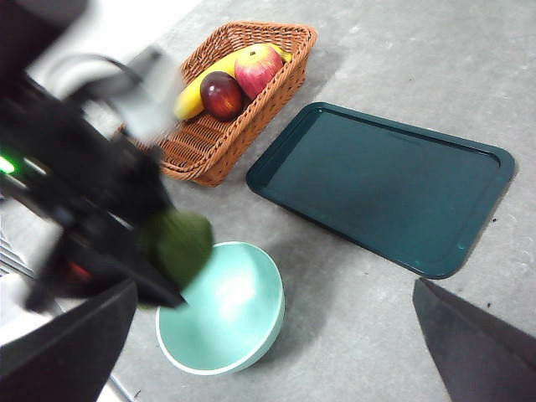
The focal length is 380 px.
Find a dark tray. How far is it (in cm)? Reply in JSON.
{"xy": [385, 188], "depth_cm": 41.2}
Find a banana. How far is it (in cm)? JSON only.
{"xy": [197, 88], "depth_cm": 55.3}
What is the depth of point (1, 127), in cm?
19.2
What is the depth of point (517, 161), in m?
0.39
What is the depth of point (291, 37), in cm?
55.2
